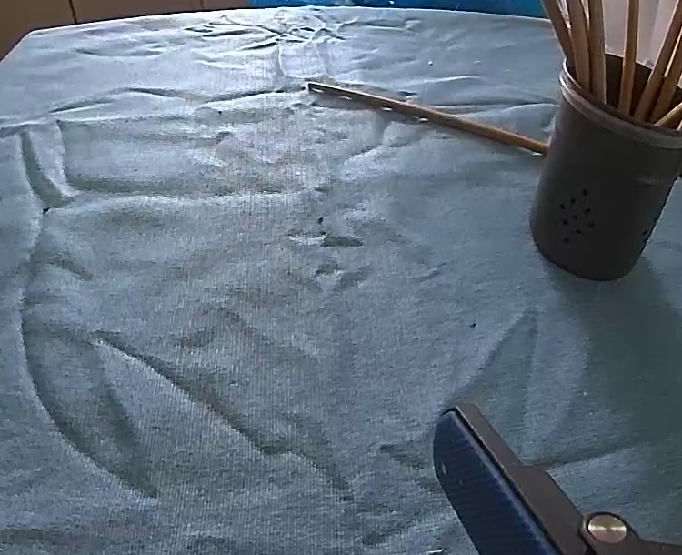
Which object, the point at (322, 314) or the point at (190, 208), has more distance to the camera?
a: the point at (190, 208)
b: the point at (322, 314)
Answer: a: the point at (190, 208)
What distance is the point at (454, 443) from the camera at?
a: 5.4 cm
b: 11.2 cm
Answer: b: 11.2 cm
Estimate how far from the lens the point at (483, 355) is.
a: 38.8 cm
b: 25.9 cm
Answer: b: 25.9 cm
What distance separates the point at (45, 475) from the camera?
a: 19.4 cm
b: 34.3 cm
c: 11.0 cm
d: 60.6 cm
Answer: a: 19.4 cm
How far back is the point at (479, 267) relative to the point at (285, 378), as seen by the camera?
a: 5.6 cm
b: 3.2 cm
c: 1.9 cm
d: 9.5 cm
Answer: a: 5.6 cm
